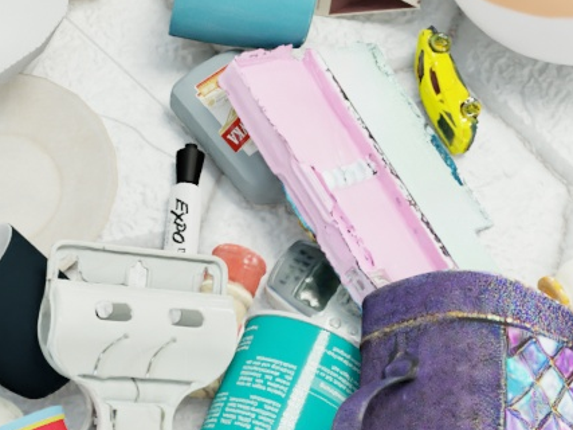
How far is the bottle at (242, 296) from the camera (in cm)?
86.4
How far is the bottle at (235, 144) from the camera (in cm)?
92.1
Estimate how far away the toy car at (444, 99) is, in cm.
94.2
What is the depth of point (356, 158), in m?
0.87
